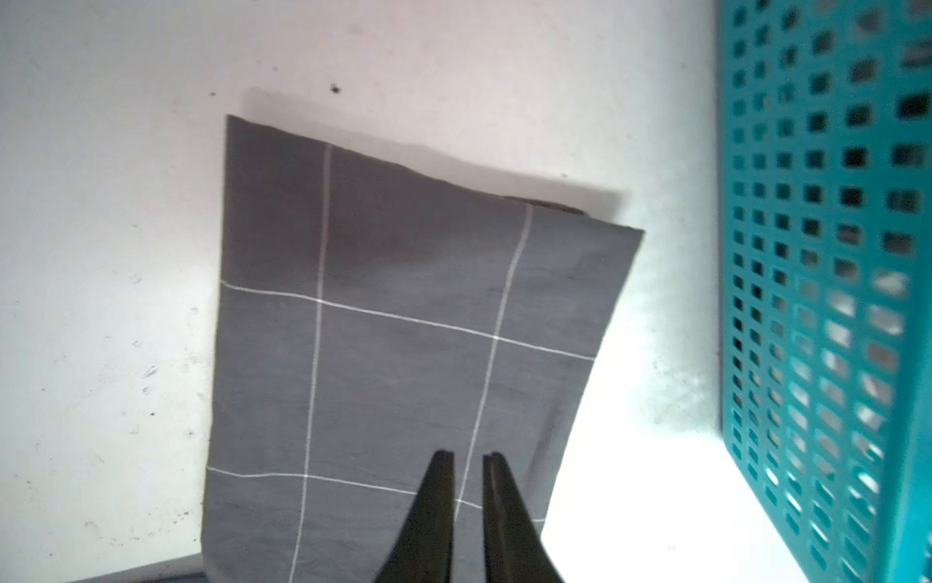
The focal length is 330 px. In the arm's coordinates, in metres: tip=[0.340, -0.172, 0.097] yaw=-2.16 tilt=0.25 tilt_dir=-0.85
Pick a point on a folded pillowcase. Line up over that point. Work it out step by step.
Folded pillowcase: at (404, 313)
Going straight down, the gripper lands at: (457, 356)
Error right in the picture ≈ -0.027 m
Error up in the picture ≈ 0.022 m
Picture right, in the arm's axes = (cos(yaw), sin(yaw)) = (cos(-2.16), sin(-2.16)) = (-0.556, -0.831)
Picture up, in the arm's axes = (-sin(yaw), cos(yaw)) = (0.831, -0.556)
Move = error right × picture right + error up × picture up = -0.027 × (-0.556, -0.831) + 0.022 × (0.831, -0.556) = (0.033, 0.010) m
New position = tip + move = (0.340, -0.172) + (0.033, 0.010) = (0.373, -0.162) m
Distance to move = √(0.033² + 0.010²) = 0.034 m
Lined up before the move (within 0.02 m)? 0.034 ≥ 0.02, so no
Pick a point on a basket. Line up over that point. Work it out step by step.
Basket: at (826, 253)
Going straight down, the gripper lands at: (457, 356)
Error right in the picture ≈ 0.123 m
Error up in the picture ≈ 0.056 m
Picture right, in the arm's axes = (cos(yaw), sin(yaw)) = (cos(-2.16), sin(-2.16)) = (-0.556, -0.831)
Picture up, in the arm's axes = (-sin(yaw), cos(yaw)) = (0.831, -0.556)
Move = error right × picture right + error up × picture up = 0.123 × (-0.556, -0.831) + 0.056 × (0.831, -0.556) = (-0.022, -0.133) m
New position = tip + move = (0.340, -0.172) + (-0.022, -0.133) = (0.318, -0.305) m
Distance to move = √((-0.022)² + (-0.133)²) = 0.135 m
Lined up before the move (within 0.02 m)? 0.135 ≥ 0.02, so no
